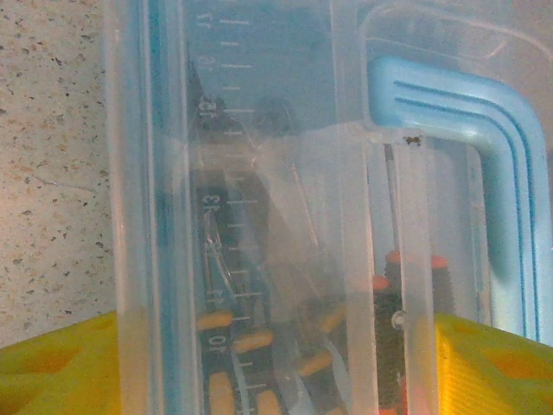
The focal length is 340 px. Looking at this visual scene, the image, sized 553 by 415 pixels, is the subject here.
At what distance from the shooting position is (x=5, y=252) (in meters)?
0.16

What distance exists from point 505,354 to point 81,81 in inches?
8.08

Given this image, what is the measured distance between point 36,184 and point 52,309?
62 millimetres

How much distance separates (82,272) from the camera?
0.17 metres

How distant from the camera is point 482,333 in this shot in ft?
0.25

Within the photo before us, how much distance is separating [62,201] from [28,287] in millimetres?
44

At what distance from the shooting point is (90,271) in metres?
0.17

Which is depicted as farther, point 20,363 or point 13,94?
point 13,94

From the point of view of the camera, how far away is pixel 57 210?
0.546 feet

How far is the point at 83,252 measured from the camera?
0.559 ft

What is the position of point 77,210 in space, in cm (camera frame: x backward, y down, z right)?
(-17.0, 0.2, -10.2)

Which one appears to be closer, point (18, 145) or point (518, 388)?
point (518, 388)

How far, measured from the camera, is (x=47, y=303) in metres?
0.16

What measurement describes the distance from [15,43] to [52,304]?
0.422ft

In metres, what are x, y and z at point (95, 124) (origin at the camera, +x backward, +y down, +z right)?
(-0.175, -0.044, -0.095)

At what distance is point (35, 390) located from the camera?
2.20 inches

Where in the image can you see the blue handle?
[467, 130]
